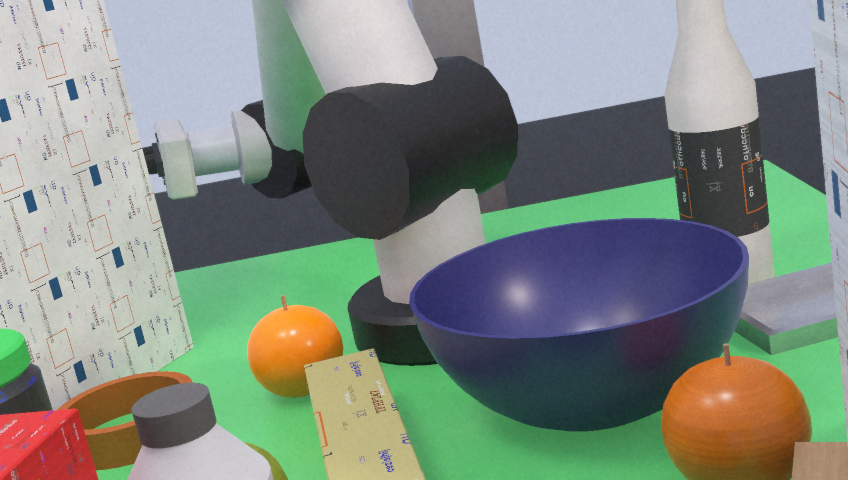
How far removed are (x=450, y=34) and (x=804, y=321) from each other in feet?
5.48

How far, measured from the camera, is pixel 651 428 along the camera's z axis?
1.974 ft

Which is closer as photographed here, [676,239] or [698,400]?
[698,400]

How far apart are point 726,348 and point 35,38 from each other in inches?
19.23

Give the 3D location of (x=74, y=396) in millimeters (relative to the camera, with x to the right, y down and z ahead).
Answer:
(-237, 106, 755)

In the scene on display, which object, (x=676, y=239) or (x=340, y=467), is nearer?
(x=340, y=467)

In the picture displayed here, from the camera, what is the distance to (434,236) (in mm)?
743

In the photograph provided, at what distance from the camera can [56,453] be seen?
416 mm

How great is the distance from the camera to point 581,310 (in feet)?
2.33

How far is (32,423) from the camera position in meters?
0.42

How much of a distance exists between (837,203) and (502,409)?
251 mm

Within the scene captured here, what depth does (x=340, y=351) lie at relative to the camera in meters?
0.72

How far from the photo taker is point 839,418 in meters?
0.57

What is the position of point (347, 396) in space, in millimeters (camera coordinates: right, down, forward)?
(-43, 88, 626)

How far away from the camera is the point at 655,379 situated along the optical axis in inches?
22.01

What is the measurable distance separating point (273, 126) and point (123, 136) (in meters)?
0.28

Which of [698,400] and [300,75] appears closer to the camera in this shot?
[698,400]

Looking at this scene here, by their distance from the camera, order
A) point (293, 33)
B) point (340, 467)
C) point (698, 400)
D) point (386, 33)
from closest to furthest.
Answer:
point (698, 400)
point (340, 467)
point (386, 33)
point (293, 33)

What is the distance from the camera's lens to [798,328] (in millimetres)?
660

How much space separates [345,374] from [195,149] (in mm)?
529

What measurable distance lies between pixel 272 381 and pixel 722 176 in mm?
325

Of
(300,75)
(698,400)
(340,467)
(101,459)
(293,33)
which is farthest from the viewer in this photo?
(300,75)

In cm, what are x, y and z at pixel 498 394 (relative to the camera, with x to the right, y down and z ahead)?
(3.9, 8.0, 57.9)
